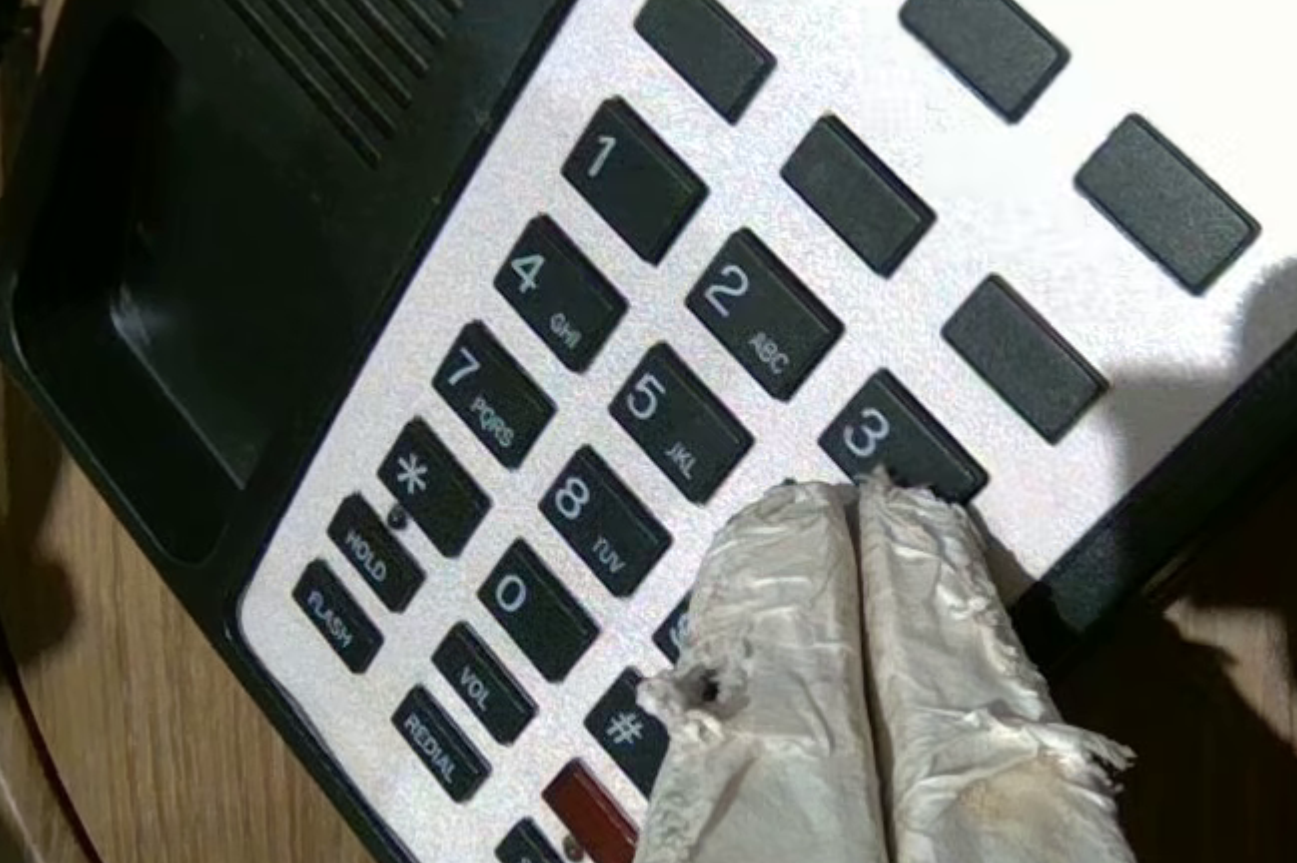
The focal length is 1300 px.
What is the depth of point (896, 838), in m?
0.09
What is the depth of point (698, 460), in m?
0.15
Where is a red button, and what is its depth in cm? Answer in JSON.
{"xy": [576, 800], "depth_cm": 16.8}
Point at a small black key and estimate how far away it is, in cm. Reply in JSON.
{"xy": [842, 180], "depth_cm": 13.1}
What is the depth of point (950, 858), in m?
0.08
